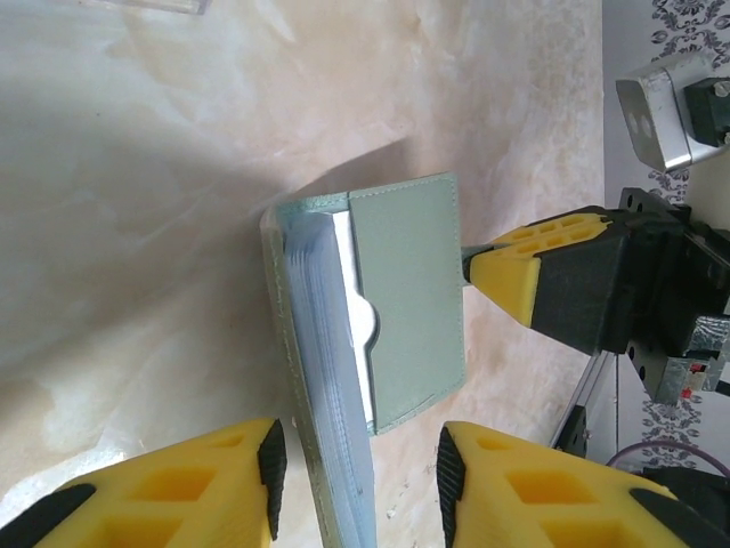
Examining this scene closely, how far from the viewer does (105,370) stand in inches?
4.41

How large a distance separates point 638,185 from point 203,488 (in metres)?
0.63

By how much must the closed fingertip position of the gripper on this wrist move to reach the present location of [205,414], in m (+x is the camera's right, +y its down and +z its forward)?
(-0.047, 0.007, 0.042)

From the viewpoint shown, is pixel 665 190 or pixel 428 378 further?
pixel 665 190

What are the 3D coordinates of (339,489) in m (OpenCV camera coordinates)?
(-0.005, 0.058, 0.124)

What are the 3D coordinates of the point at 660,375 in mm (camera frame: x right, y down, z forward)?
(123, 39, 181)

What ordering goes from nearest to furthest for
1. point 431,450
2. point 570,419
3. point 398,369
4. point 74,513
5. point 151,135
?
point 74,513, point 151,135, point 398,369, point 431,450, point 570,419

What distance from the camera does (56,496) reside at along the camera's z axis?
60 mm

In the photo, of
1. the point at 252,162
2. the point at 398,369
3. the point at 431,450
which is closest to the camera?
the point at 252,162

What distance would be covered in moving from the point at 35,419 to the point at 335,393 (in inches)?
2.80

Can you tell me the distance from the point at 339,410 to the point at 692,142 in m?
0.17

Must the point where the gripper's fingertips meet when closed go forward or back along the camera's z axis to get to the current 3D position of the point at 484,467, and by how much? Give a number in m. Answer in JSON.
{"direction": "back", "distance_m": 0.024}

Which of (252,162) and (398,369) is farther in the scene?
(398,369)

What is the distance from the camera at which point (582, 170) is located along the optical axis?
446 mm

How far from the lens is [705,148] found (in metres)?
0.17

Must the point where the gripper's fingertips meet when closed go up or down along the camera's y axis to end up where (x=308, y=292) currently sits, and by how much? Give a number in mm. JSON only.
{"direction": "up", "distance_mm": 30}

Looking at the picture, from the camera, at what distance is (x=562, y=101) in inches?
15.13

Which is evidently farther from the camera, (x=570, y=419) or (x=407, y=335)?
(x=570, y=419)

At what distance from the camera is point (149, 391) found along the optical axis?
12.1cm

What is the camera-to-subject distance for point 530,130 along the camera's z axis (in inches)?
12.92

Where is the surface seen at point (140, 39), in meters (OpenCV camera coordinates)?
(-0.055, -0.061, 0.113)

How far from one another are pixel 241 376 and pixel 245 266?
35 mm

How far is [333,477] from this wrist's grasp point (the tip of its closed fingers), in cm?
3.7

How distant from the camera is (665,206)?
0.671 ft

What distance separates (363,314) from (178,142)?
0.09 metres

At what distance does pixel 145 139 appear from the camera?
116 millimetres

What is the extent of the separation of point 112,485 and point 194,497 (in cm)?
1.3
